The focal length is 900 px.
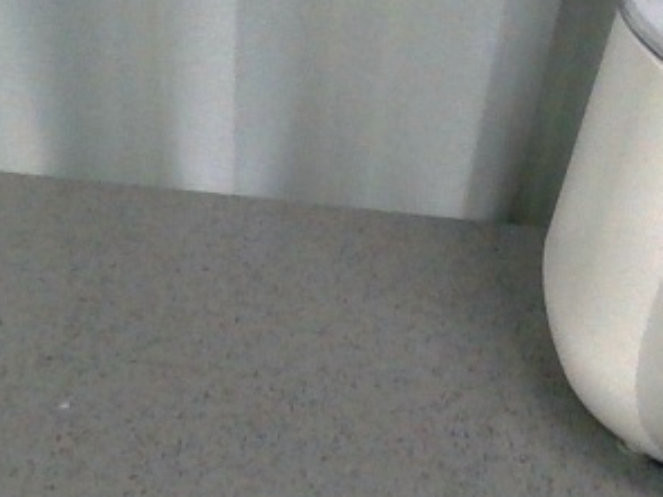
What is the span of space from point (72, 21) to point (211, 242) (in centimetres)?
15.6

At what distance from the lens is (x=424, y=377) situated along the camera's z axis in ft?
1.43

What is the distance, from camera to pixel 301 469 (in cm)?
36.3

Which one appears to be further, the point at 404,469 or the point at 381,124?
the point at 381,124

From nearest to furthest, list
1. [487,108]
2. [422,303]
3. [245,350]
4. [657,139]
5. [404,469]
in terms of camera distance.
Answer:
[657,139]
[404,469]
[245,350]
[422,303]
[487,108]

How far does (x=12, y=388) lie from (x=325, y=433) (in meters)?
0.14

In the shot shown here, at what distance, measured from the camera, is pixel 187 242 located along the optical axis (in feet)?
1.80

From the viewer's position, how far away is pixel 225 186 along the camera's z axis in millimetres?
598

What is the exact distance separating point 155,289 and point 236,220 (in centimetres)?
10.5

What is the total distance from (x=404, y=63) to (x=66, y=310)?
0.820 feet

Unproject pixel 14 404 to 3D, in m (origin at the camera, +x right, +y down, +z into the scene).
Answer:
(-0.139, 0.068, 0.385)

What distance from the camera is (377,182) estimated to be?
596 mm

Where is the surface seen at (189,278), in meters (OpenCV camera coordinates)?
(-0.081, 0.018, 0.508)

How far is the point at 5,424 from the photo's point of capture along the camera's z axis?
37.2 cm

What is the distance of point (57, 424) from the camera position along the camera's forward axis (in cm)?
37.6

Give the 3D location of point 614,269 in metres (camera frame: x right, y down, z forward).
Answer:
(0.113, 0.009, 0.359)

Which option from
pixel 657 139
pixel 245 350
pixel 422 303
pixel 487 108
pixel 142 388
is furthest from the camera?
pixel 487 108

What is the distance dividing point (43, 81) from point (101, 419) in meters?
0.27

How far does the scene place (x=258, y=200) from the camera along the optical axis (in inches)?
24.01

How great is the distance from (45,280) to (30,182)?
0.450 ft

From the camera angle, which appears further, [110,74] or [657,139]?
[110,74]

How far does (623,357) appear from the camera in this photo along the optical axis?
354 millimetres

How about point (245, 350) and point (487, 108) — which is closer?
point (245, 350)
